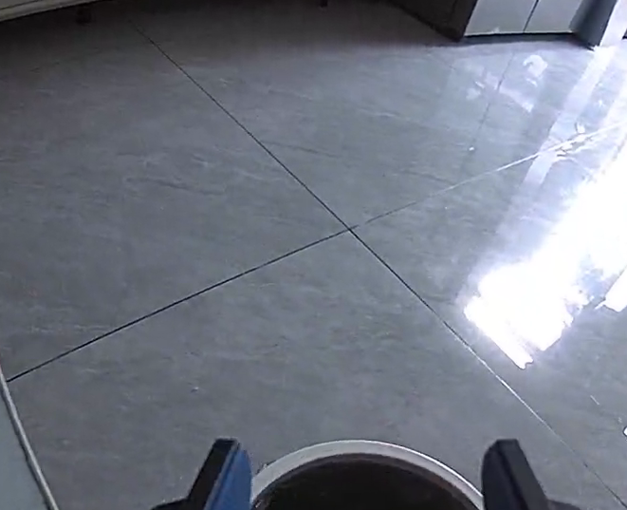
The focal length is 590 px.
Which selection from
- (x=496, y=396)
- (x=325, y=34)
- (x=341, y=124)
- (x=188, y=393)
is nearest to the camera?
(x=188, y=393)

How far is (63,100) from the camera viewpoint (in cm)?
114.3

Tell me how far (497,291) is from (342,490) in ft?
2.138

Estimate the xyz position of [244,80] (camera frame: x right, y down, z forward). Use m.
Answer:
(-0.169, -0.416, 1.343)

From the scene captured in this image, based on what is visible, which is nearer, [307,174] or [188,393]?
[188,393]

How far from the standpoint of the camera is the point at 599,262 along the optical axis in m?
1.167

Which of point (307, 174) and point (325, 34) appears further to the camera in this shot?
point (325, 34)

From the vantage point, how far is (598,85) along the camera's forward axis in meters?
1.987

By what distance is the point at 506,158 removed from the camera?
4.513ft

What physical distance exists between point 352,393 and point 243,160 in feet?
1.750

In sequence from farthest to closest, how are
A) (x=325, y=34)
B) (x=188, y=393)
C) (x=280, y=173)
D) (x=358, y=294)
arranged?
(x=325, y=34) → (x=280, y=173) → (x=358, y=294) → (x=188, y=393)

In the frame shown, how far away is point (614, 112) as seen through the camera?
72.01 inches

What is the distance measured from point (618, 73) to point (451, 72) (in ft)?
3.529

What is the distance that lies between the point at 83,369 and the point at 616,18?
2602mm

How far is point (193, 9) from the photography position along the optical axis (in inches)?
62.14

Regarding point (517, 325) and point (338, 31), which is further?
point (338, 31)

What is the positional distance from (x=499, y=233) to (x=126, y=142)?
0.766m

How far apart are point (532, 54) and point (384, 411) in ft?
5.629

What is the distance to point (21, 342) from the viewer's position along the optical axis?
0.733 metres

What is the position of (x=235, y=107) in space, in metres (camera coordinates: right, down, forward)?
(-0.173, -0.323, 1.247)

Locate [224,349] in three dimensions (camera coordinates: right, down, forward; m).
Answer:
(-0.126, 0.130, 0.805)

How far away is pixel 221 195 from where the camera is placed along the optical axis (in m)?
1.034

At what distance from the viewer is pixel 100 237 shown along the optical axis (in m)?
0.901
